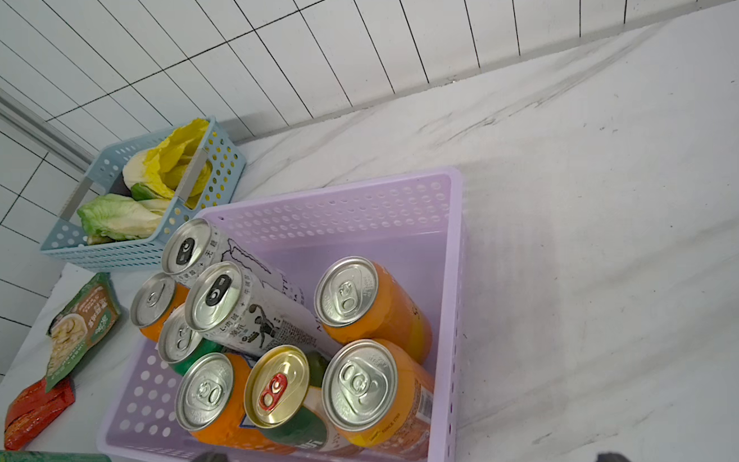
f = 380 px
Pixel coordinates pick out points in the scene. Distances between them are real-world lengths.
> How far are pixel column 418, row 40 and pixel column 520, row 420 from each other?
about 46.5 cm
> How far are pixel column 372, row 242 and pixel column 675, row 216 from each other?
about 30.4 cm
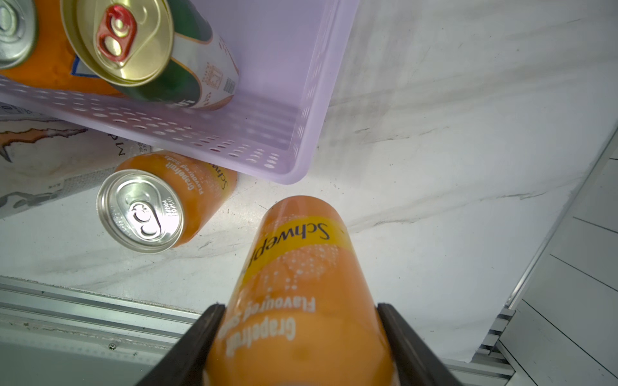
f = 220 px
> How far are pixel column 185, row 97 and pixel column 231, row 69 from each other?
about 6.0 cm
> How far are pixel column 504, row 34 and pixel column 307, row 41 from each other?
about 19.4 cm
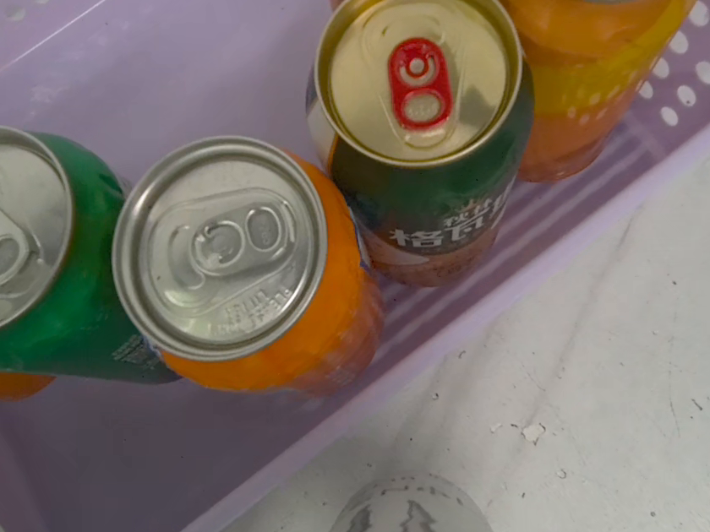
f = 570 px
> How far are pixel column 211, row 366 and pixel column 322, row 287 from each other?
about 3.2 cm
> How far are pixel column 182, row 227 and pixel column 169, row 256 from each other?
about 0.7 cm
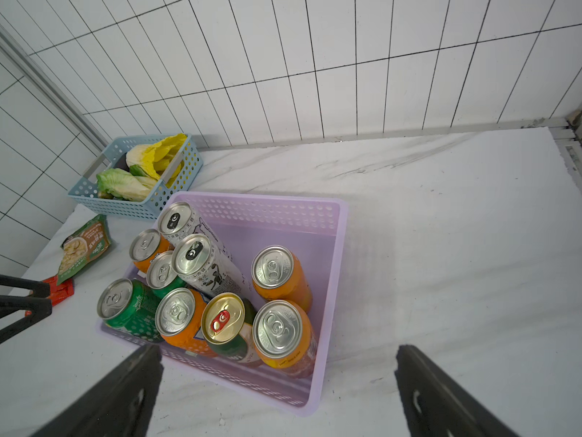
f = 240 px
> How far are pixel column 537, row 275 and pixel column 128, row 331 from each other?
about 55.2 cm
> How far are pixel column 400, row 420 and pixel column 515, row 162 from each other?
about 42.3 cm
